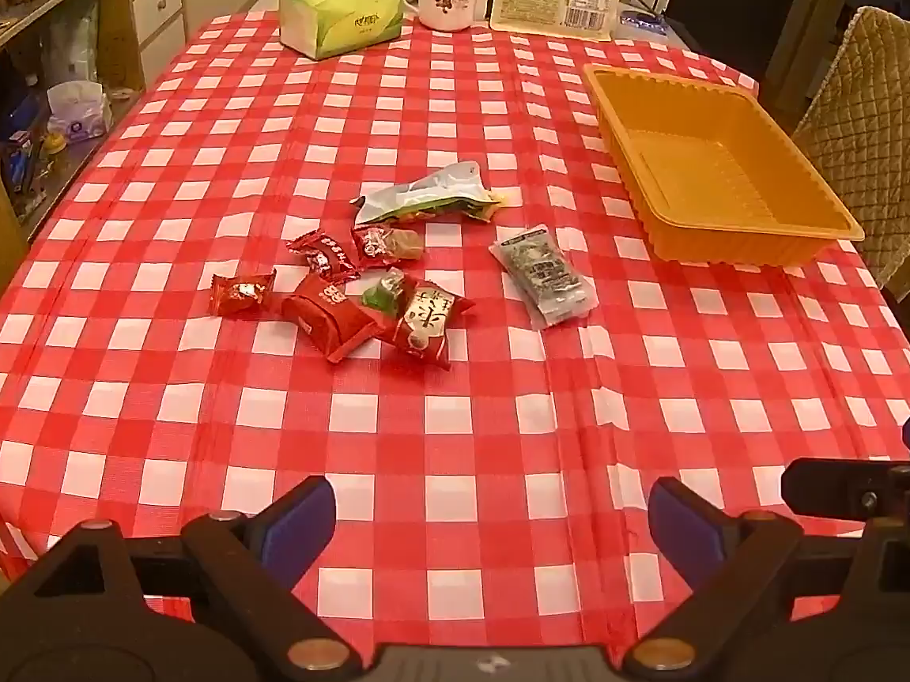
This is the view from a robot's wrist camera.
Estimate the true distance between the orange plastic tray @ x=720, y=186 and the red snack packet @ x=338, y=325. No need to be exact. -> Around 431 mm.
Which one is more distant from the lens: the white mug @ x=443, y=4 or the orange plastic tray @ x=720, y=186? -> The white mug.
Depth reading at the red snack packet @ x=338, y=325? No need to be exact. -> Around 366 mm.
